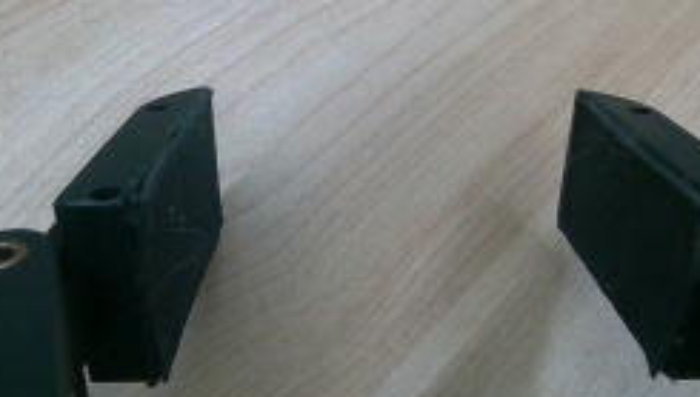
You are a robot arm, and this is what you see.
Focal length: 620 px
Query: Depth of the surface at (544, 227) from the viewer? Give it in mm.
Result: about 113 mm
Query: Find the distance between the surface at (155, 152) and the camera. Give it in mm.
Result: about 75 mm
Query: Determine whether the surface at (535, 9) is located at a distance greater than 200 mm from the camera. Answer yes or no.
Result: no
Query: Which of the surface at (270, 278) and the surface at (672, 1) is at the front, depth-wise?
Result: the surface at (270, 278)
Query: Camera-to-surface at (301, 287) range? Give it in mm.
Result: about 104 mm
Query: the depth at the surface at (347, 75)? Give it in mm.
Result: about 121 mm
